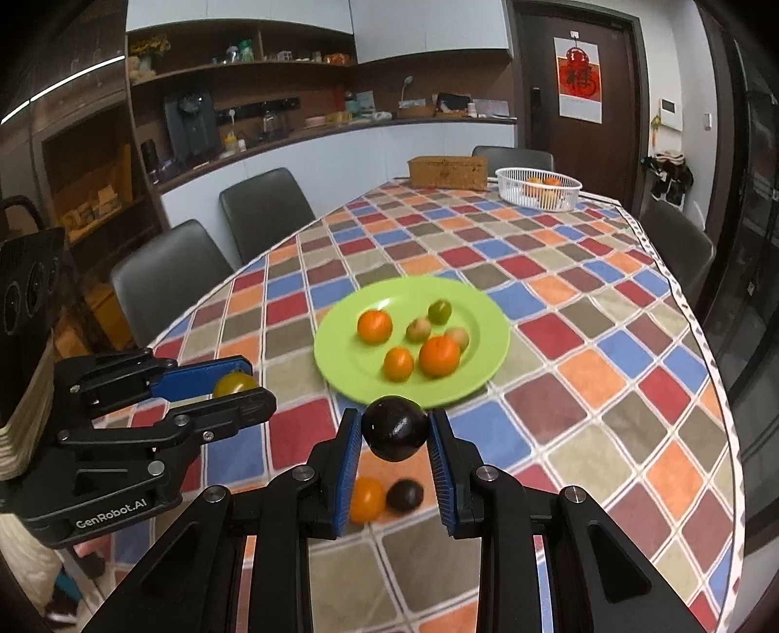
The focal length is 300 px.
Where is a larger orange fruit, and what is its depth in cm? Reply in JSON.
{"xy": [439, 354], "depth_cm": 28.0}
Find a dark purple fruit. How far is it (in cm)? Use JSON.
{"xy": [396, 429], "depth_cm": 10.4}
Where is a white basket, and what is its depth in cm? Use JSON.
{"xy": [517, 190], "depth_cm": 70.4}
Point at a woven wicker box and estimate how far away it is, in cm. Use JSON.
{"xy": [436, 172], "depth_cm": 85.6}
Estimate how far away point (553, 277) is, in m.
0.423
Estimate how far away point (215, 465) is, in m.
0.241
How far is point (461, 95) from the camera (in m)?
1.556
